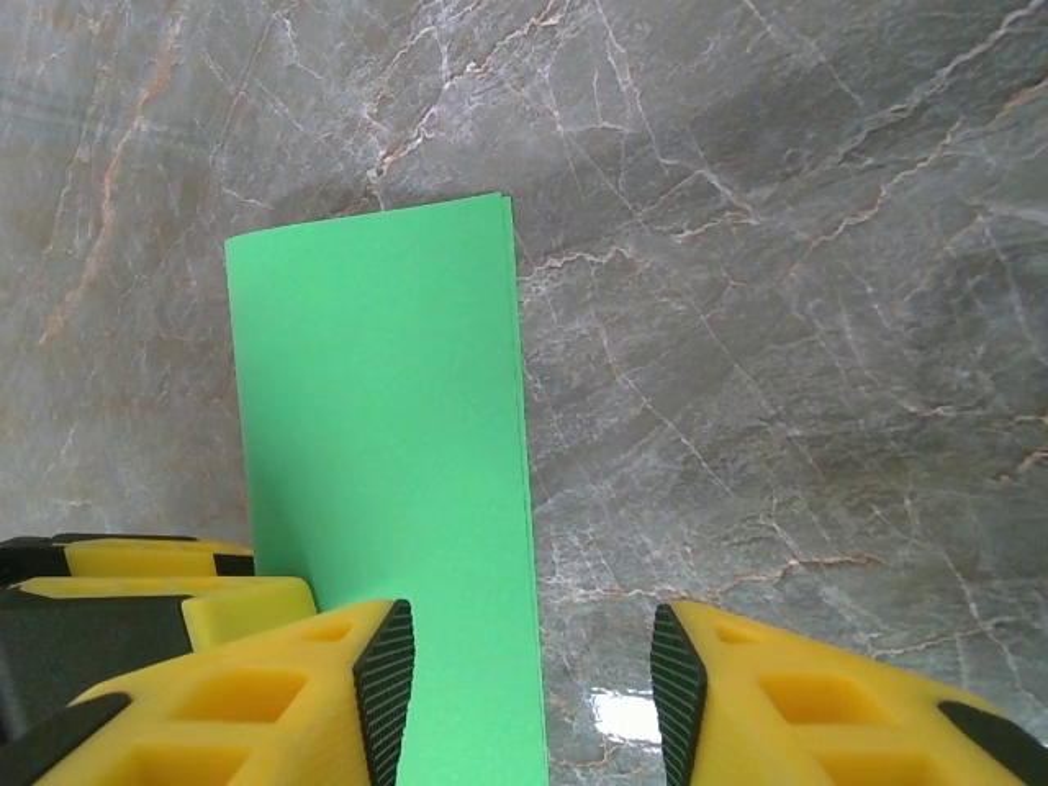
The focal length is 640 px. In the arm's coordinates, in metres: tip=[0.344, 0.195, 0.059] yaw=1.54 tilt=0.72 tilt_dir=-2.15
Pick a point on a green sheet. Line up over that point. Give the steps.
Green sheet: at (377, 334)
Where the gripper would land: (661, 547)
Gap right in the picture: about -0.076 m
Gap up in the picture: about 0.042 m
Picture right, in the arm's axes = (cos(yaw), sin(yaw)) = (cos(1.54), sin(1.54)) = (0.031, 1.000)
Picture up, in the arm's axes = (-sin(yaw), cos(yaw)) = (-1.000, 0.031)
Move = gap right * picture right + gap up * picture up = -0.076 * (0.031, 1.000) + 0.042 * (-1.000, 0.031) = (-0.044, -0.075) m
Target = tip + move = (0.344, 0.195) + (-0.044, -0.075) = (0.300, 0.120) m
Length of the move = sqrt((-0.044)^2 + (-0.075)^2) = 0.087 m
Lined up already (within 0.02 m)? 0.087 >= 0.02, so no
